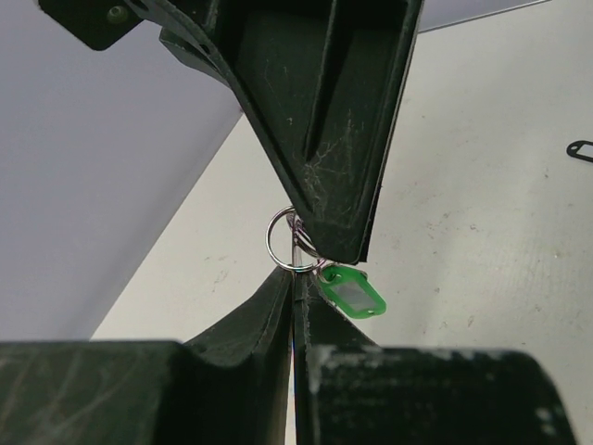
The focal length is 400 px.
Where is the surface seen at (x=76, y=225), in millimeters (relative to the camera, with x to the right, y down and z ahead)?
(-356, 6, 656)

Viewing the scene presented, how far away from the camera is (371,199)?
0.390 feet

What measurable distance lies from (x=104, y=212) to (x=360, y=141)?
66.7 centimetres

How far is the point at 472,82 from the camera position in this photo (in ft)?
1.778

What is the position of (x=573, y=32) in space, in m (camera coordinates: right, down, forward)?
(0.358, -0.245, 0.505)

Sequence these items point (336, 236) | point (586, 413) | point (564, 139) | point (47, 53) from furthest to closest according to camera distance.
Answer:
point (47, 53) > point (564, 139) > point (586, 413) > point (336, 236)

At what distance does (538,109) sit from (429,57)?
0.232 metres

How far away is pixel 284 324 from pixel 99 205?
0.663 meters

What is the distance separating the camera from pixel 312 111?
12.1 centimetres

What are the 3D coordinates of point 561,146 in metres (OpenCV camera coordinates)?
(0.278, -0.080, 0.408)

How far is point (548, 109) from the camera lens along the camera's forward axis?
1.468 ft

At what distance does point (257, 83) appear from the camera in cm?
12.8

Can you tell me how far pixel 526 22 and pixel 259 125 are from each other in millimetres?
616

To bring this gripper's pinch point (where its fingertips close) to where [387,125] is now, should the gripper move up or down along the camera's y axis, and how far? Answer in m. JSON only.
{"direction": "up", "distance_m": 0.047}

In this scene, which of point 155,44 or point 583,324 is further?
point 155,44

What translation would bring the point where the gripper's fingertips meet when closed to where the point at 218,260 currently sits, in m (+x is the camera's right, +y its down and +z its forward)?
(-0.114, 0.036, 0.440)

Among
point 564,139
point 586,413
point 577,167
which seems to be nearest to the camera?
point 586,413

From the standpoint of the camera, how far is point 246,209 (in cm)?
63.0

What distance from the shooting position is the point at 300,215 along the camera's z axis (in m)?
0.123

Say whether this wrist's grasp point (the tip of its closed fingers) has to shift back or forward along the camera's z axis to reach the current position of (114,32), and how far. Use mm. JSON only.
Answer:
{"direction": "forward", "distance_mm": 38}

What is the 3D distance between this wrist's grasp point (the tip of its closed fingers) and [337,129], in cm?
5.6

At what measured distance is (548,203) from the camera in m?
0.378

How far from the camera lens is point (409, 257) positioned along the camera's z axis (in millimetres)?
423

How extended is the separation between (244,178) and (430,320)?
42.3 centimetres

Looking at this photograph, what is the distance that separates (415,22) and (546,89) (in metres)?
0.460

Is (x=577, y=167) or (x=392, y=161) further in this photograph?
(x=392, y=161)

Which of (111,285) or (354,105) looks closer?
(354,105)
